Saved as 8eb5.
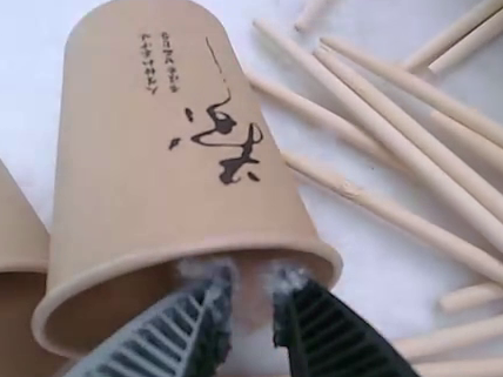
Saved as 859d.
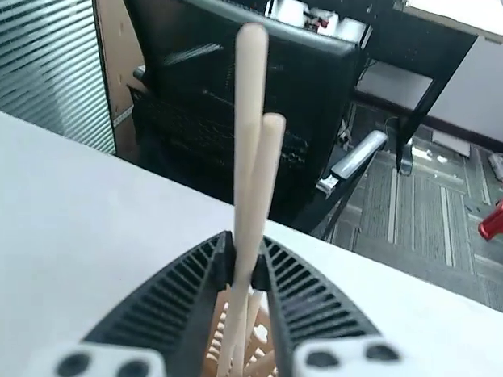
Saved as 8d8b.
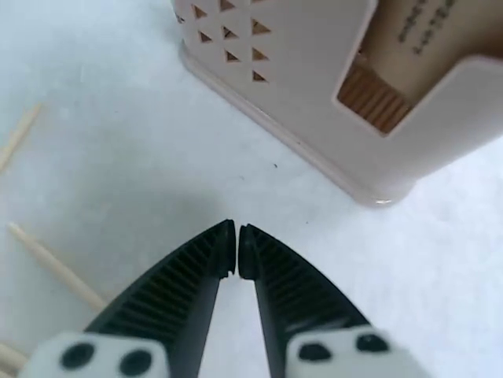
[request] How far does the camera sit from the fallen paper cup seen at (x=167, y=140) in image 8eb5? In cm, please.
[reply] 11.1 cm
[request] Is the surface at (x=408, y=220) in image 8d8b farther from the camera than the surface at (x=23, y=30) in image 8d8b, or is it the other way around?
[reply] The surface at (x=23, y=30) in image 8d8b
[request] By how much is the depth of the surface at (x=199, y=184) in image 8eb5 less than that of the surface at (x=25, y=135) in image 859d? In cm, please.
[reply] 39.5 cm
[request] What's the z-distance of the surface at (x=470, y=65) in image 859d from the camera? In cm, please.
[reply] 186.3 cm
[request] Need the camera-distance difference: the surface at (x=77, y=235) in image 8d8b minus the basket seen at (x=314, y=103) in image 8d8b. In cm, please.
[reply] 3.3 cm
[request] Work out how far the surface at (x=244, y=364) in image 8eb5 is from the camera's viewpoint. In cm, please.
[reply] 15.1 cm
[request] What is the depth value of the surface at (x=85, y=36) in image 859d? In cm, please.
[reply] 81.7 cm
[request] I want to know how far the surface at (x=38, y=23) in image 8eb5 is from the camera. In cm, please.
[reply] 19.6 cm
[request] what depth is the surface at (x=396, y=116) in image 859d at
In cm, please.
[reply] 216.9 cm
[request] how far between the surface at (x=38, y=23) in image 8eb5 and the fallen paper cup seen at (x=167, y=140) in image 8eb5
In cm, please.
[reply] 11.6 cm
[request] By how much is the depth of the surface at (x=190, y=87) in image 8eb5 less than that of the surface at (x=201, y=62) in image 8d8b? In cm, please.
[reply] 6.3 cm
